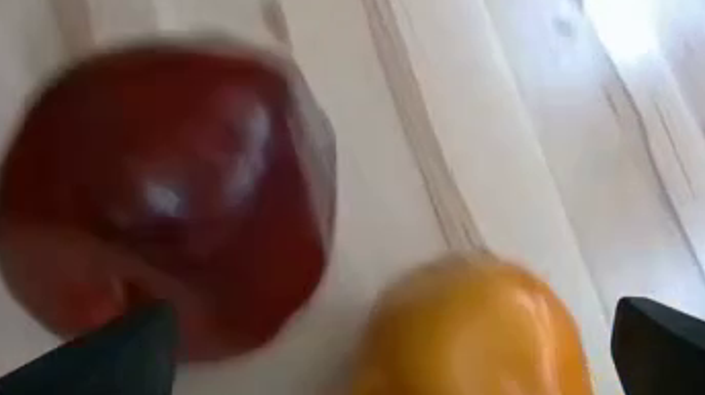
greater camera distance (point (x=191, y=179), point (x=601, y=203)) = point (x=601, y=203)
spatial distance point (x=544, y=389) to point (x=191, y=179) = 8.9 cm
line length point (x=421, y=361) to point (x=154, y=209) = 6.8 cm
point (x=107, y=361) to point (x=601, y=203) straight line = 21.7 cm
